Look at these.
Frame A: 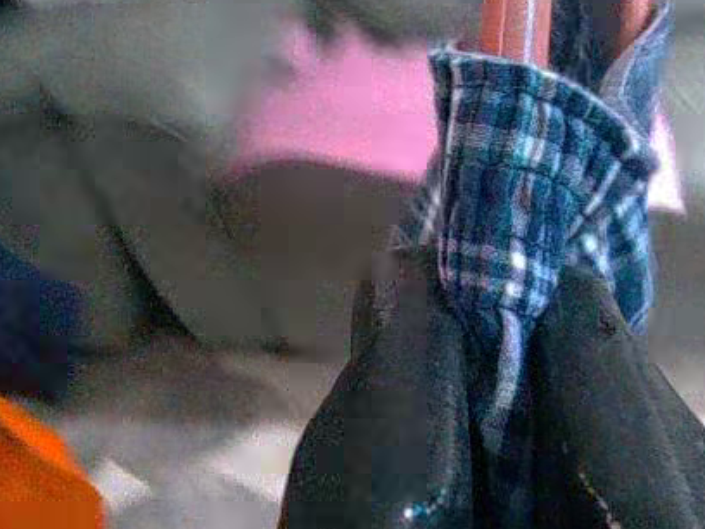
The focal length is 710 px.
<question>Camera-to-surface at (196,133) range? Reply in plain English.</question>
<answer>The surface at (196,133) is at a depth of 0.890 metres.</answer>
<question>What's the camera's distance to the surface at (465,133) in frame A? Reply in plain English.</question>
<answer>The surface at (465,133) in frame A appears at a camera distance of 0.073 metres.</answer>
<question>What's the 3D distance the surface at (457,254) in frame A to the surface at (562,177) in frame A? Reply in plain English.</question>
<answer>The distance separating the surface at (457,254) in frame A and the surface at (562,177) in frame A is roughly 0.014 metres.</answer>
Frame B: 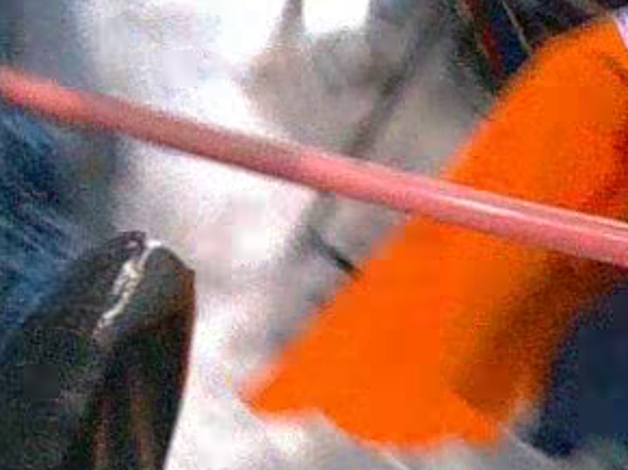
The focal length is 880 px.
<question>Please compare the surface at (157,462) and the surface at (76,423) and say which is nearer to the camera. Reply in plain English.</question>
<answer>Weighing the surface at (157,462) against the surface at (76,423) for camera distance, the nearer is the surface at (76,423).</answer>
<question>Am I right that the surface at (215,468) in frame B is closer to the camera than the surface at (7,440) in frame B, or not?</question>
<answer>nope</answer>
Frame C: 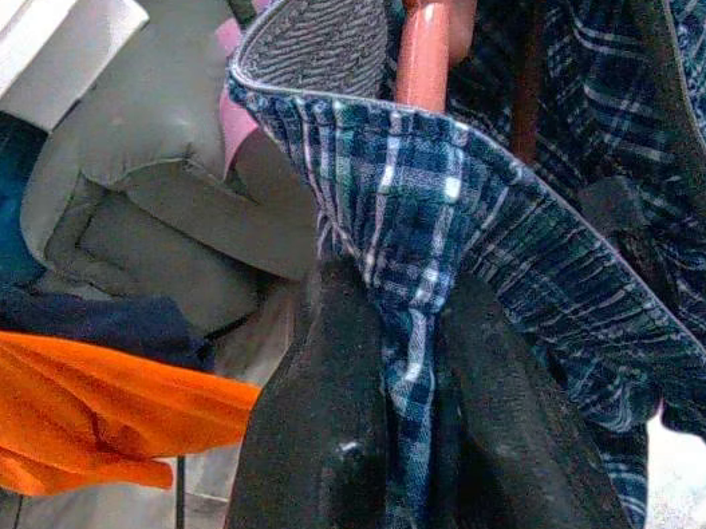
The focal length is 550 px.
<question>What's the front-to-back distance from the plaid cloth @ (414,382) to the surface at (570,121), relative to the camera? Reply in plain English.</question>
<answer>Seen from the camera, the surface at (570,121) lies further off than the plaid cloth @ (414,382) by about 0.083 metres.</answer>
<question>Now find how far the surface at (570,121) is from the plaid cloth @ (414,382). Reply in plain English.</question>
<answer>The plaid cloth @ (414,382) and the surface at (570,121) are 0.113 metres apart.</answer>
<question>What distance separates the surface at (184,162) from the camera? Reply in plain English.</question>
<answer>In camera coordinates, the surface at (184,162) has a depth of 0.849 metres.</answer>
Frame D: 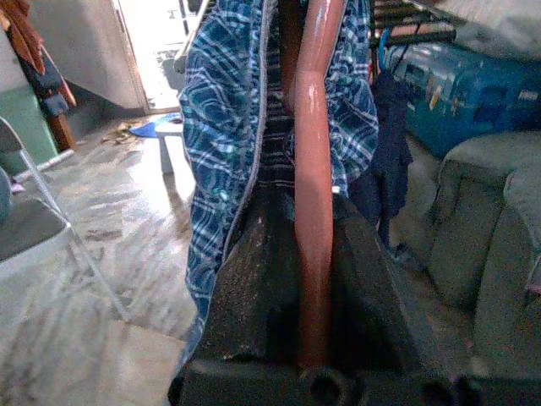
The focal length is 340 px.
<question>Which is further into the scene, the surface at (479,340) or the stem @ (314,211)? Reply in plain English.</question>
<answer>Of the surface at (479,340) and the stem @ (314,211), the more distant from the viewpoint is the surface at (479,340).</answer>
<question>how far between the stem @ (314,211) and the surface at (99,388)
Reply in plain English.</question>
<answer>The estimated distance from the surface at (99,388) to the stem @ (314,211) is 1.100 metres.</answer>
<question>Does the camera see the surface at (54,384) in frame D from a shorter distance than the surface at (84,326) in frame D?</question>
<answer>yep</answer>
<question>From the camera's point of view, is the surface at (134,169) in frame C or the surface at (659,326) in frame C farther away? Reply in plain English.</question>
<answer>From the camera's viewpoint, the farther of the surface at (659,326) in frame C and the surface at (134,169) in frame C is the surface at (134,169) in frame C.</answer>
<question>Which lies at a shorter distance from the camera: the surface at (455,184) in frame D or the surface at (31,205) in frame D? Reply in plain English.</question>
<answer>Depth-wise, of the surface at (455,184) in frame D and the surface at (31,205) in frame D, the nearer is the surface at (455,184) in frame D.</answer>
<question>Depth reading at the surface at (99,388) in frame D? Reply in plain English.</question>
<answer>The surface at (99,388) in frame D sits 0.915 metres from the camera.</answer>
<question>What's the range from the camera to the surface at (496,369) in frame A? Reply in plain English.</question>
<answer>From where the picture was taken, the surface at (496,369) in frame A is about 0.069 metres away.</answer>
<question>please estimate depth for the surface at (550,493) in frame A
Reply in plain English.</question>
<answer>Judging by eye, the surface at (550,493) in frame A is 0.062 metres from the camera.</answer>
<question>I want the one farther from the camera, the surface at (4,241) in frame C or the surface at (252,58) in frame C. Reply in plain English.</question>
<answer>In terms of distance to the camera, between the surface at (4,241) in frame C and the surface at (252,58) in frame C the larger belongs to the surface at (4,241) in frame C.</answer>
